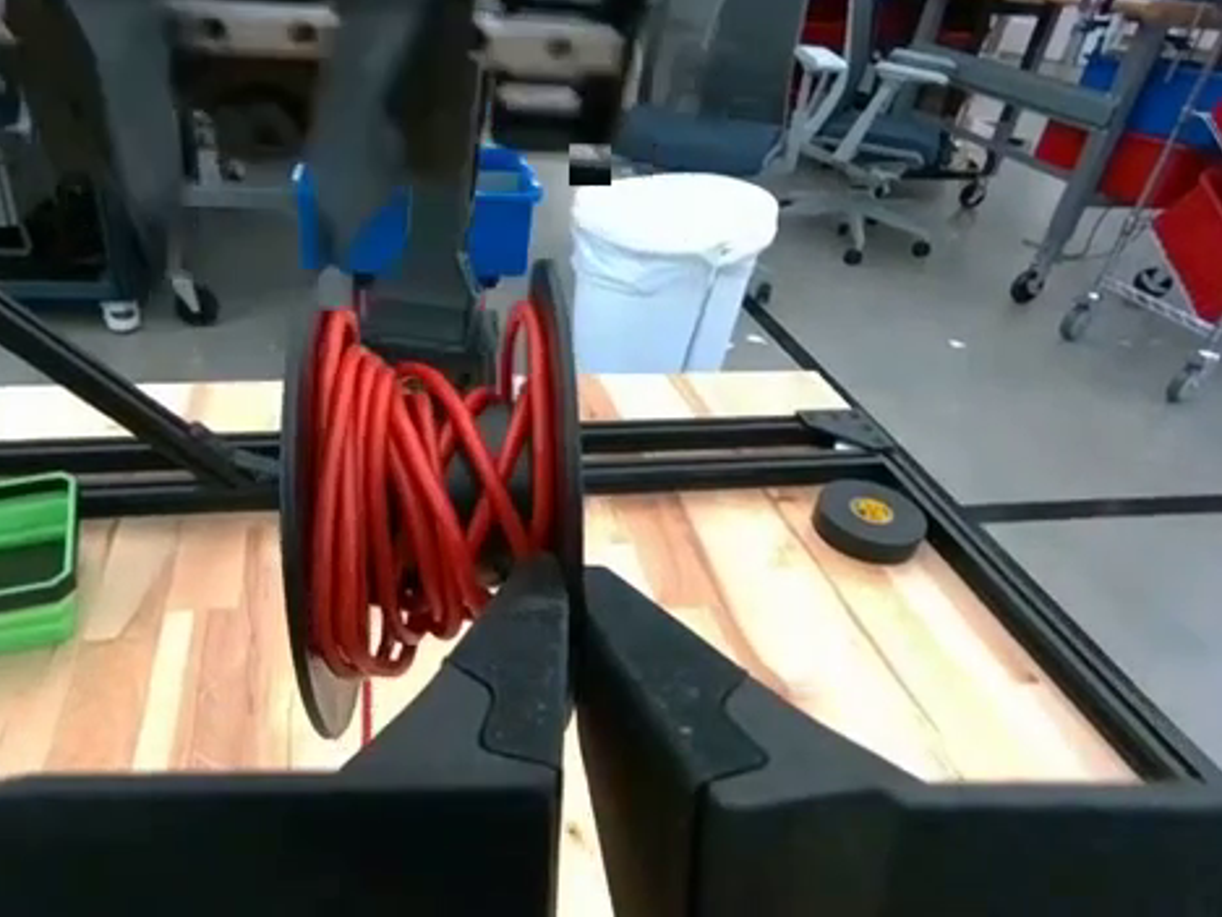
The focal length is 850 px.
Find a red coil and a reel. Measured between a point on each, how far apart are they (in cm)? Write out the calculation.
Red coil: pixel (395, 549), depth ≈ 13.5 cm
Reel: pixel (390, 434), depth ≈ 13.5 cm
Offset in the image plane ≈ 1.8 cm
Depth offset = 13.5 - 13.5 = 0.0 cm
Distance = sqrt(offset in the image plane^2 + depth offset^2) = sqrt(1.8^2 + 0.0^2) = 1.8 cm
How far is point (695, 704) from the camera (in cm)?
6.8
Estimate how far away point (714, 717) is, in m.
0.066
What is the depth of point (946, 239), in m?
3.588
